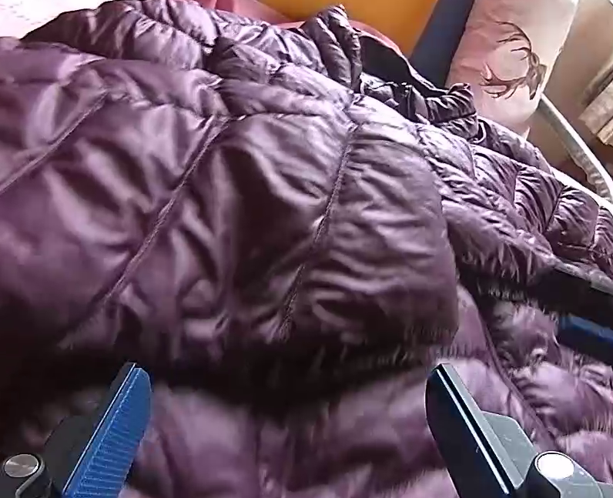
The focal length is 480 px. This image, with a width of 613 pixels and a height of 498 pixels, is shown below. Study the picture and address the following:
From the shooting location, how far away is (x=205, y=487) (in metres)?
0.114

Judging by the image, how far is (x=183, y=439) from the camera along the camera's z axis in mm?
121

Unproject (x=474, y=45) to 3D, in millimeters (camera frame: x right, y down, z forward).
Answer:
(391, -470, 982)

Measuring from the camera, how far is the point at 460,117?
1.301 ft

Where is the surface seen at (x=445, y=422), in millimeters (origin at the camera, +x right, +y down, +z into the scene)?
(31, 39, 99)

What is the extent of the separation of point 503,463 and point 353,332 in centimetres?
8.0

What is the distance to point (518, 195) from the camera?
0.364 metres

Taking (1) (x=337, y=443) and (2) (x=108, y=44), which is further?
(2) (x=108, y=44)

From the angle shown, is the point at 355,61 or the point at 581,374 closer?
the point at 581,374

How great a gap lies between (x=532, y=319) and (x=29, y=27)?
354 millimetres

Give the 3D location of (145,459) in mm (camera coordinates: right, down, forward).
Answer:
(-42, 56, 112)

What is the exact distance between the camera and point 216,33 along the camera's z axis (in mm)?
277

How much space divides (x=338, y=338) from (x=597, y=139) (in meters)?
2.027

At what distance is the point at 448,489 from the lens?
13.7 centimetres

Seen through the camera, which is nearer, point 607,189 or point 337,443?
point 337,443

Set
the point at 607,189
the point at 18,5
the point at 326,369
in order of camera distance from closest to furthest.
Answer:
the point at 326,369, the point at 18,5, the point at 607,189

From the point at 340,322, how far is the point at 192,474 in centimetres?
6.6

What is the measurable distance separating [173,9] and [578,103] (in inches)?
71.75

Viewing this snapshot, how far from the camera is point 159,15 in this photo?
253 mm

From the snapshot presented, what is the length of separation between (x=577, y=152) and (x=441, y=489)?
1.136 m

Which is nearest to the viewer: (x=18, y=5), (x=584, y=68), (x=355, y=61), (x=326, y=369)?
(x=326, y=369)

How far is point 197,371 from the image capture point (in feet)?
0.453

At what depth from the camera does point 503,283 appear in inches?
9.39
